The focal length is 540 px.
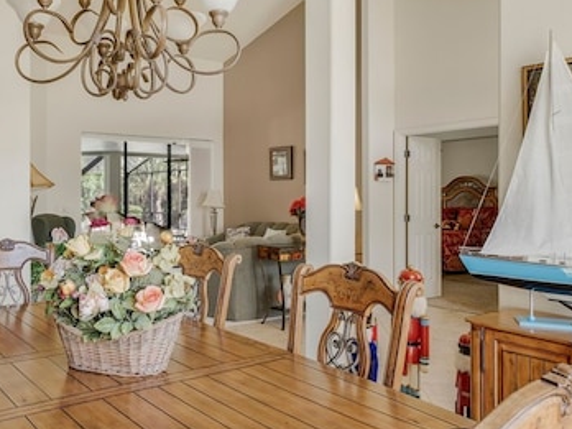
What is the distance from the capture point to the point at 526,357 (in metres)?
2.24

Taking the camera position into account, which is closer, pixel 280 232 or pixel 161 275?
pixel 161 275

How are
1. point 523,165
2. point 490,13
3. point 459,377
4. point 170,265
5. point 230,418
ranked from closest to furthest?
point 230,418 < point 170,265 < point 523,165 < point 459,377 < point 490,13

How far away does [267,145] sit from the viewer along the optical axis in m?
8.24

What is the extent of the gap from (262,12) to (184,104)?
1855 mm

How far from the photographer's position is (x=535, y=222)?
2407 millimetres

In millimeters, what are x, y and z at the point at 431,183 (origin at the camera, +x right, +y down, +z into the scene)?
(1767, -409, 7183)

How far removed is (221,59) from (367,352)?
24.7 ft

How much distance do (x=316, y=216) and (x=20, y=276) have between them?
1.82 m

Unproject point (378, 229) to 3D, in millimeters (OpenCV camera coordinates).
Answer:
(1053, 159, 6712)

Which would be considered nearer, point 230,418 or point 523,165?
point 230,418

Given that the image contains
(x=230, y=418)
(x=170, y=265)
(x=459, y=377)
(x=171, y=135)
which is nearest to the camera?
(x=230, y=418)

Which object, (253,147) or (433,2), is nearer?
(433,2)

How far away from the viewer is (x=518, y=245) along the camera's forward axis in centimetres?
244

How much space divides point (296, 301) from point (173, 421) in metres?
0.86

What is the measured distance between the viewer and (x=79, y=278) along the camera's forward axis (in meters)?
1.49

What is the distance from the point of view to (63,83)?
273 inches

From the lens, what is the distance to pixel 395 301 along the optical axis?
174cm

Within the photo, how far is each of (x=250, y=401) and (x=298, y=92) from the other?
264 inches

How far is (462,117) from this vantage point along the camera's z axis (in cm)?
625

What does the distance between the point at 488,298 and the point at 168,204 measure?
5234mm

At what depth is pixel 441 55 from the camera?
21.0 ft

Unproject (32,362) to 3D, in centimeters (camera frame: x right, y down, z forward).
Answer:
(-81, 47, 166)
